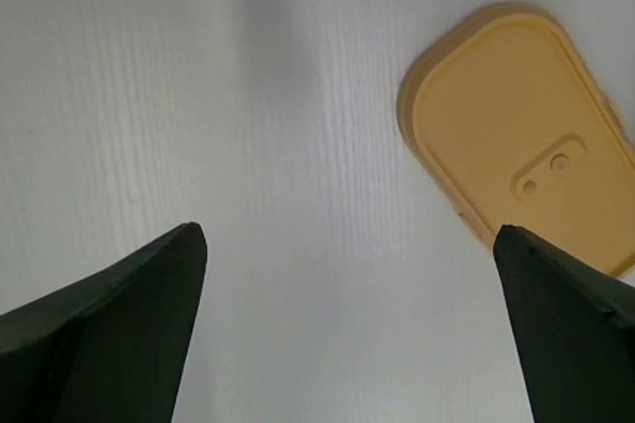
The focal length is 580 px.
The span of the mustard-orange oval plastic lid near (505, 117) from edge to edge is 9.9 centimeters.
From where the picture was taken, the mustard-orange oval plastic lid near (505, 117) is about 30.5 centimeters away.
